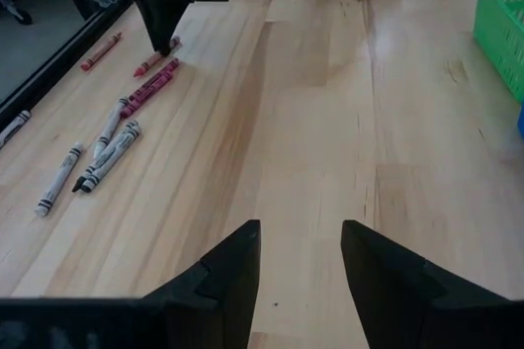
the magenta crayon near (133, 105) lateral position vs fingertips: Left by 166 millimeters
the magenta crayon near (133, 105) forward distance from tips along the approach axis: 252 millimeters
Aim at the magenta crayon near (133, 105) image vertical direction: Up
